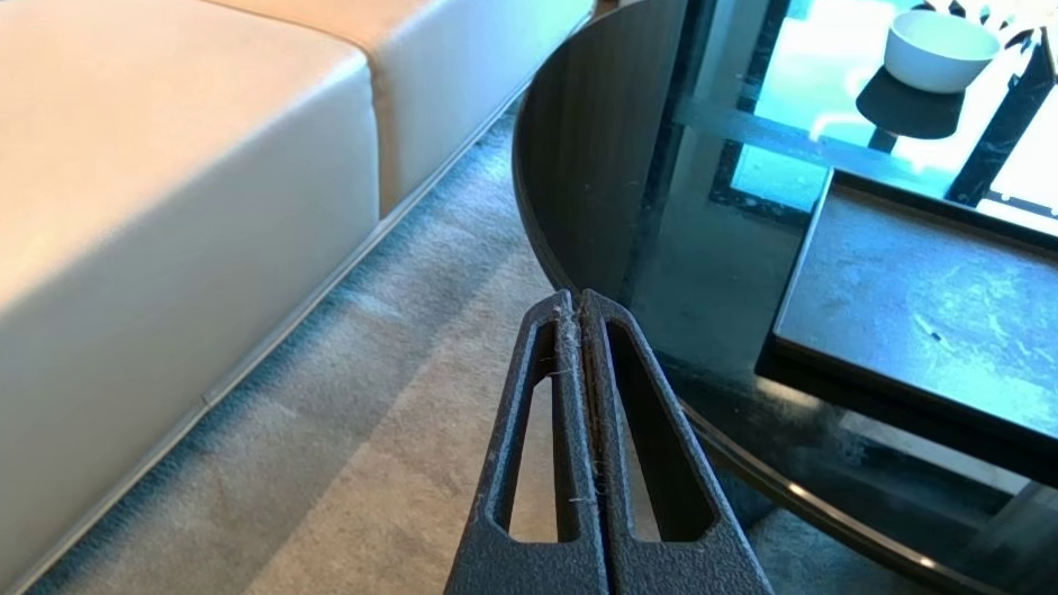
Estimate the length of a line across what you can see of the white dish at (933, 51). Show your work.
Physical span ≈ 10.4 cm
Edges: (887, 40), (987, 65)
Apparent span = √((987 - 887)² + (65 - 40)²) = 103 px
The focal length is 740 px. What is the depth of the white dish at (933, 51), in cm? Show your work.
Distance = focal length · physical span / apparent span = 740 · 10.4 / 103 = 74.7 cm
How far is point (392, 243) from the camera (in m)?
1.27
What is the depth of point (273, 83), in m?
0.78
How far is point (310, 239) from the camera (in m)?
0.91
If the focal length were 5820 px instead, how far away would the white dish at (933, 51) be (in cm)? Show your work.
Distance = focal length · physical span / apparent span = 5820 · 10.4 / 103 = 587.7 cm
